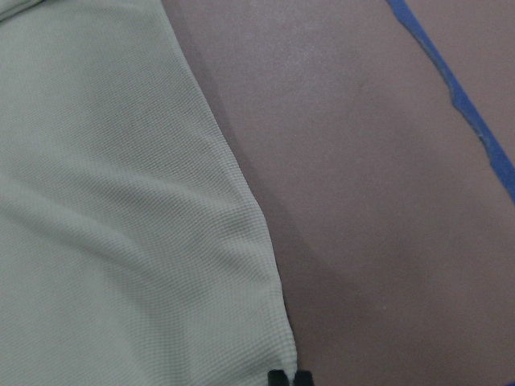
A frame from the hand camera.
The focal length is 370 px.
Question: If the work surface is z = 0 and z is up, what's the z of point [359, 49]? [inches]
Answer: 0.0 inches

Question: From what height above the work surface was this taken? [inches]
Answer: 8.2 inches

